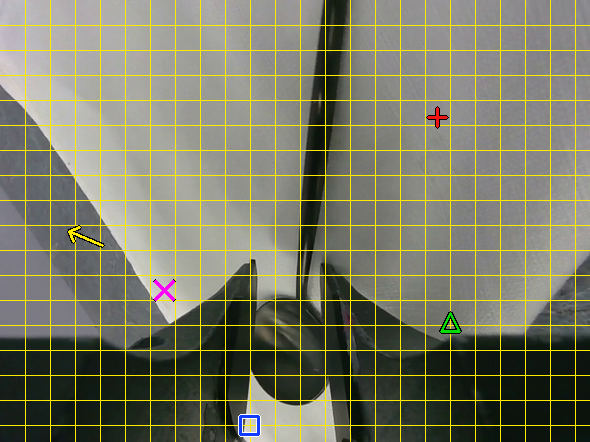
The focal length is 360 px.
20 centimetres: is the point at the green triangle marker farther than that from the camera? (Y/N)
N.
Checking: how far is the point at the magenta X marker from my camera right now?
26.3 centimetres.
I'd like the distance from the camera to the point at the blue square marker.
28.5 centimetres.
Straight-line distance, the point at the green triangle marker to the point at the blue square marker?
22.2 centimetres.
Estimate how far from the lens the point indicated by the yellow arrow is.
33.5 centimetres.
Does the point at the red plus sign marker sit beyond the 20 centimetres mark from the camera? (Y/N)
N.
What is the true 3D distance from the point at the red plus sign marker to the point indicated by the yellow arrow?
34.6 centimetres.
